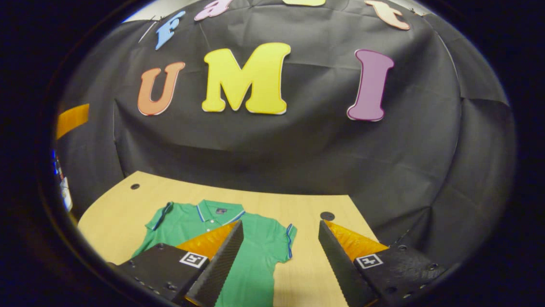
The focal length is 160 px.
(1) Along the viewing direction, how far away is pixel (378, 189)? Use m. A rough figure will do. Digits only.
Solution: 0.53
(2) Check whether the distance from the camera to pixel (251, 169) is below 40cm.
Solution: no
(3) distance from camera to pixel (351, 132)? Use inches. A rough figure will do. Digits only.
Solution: 20
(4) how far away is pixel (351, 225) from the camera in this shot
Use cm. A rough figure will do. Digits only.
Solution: 41
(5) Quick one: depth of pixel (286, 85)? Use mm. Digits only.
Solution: 483
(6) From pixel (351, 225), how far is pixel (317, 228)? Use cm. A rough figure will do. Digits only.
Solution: 12
